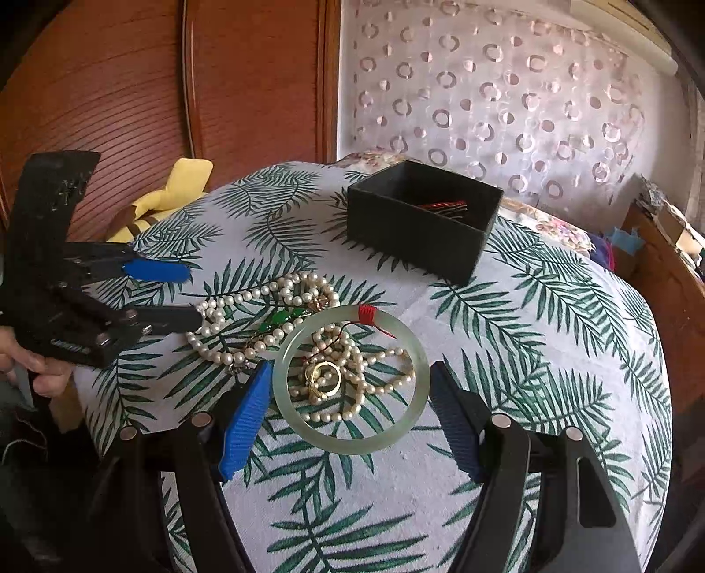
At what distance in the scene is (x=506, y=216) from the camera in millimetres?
1012

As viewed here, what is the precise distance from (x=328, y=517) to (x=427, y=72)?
7.510ft

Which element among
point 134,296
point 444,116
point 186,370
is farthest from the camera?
point 444,116

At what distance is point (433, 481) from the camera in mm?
116

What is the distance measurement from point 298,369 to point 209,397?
0.205ft

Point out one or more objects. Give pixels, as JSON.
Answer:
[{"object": "pale green bangle", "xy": [287, 353]}, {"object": "gold ring", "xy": [324, 377]}]

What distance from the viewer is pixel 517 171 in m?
1.563

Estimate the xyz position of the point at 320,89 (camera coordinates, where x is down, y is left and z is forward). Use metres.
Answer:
(-1.030, 0.150, 1.054)

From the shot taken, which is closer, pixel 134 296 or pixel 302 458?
pixel 302 458

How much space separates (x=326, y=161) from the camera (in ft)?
4.529

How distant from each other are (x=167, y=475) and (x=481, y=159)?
221.5 cm

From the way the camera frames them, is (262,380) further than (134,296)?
No

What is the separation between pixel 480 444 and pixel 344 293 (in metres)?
0.164

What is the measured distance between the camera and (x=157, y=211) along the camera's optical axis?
1.714ft

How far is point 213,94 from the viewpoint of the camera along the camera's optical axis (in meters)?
0.653

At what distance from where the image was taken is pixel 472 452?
6.7 cm

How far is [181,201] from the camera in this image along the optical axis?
1.807 ft

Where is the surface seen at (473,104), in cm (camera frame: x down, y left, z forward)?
(-137.8, -87.7, 143.0)
